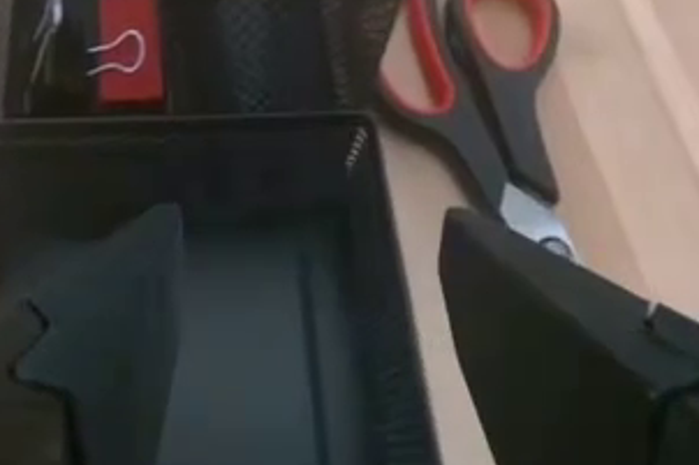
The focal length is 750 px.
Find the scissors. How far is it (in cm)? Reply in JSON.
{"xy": [473, 123], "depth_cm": 23.4}
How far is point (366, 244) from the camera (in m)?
0.199
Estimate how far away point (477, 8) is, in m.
0.265
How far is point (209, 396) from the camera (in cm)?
19.7
